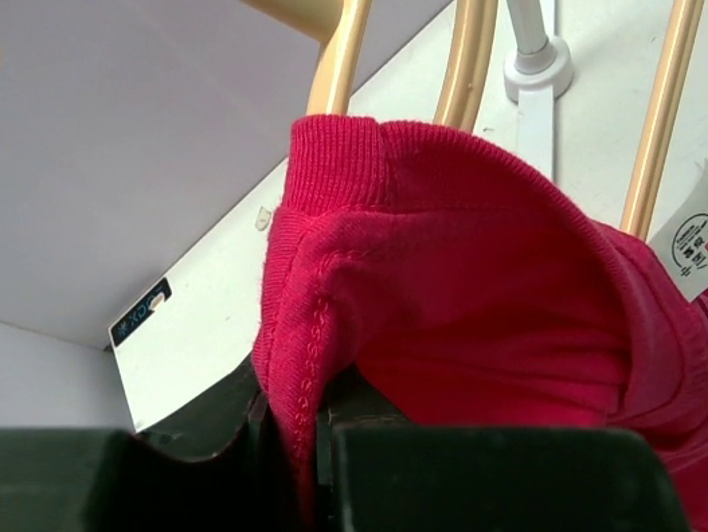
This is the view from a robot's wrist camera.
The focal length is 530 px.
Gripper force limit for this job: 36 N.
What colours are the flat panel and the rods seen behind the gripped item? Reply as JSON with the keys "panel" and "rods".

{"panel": "white", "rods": "beige"}

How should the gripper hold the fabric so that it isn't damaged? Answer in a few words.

Pinch it gently, without tearing

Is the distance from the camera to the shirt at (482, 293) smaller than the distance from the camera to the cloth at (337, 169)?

No.

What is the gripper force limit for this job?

The gripper force limit is 36 N.

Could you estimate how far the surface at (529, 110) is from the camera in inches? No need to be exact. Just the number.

19

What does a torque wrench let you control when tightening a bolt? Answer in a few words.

How much turning force is applied

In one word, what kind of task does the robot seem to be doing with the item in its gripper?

Hanging

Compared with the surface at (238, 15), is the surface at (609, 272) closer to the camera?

Yes.

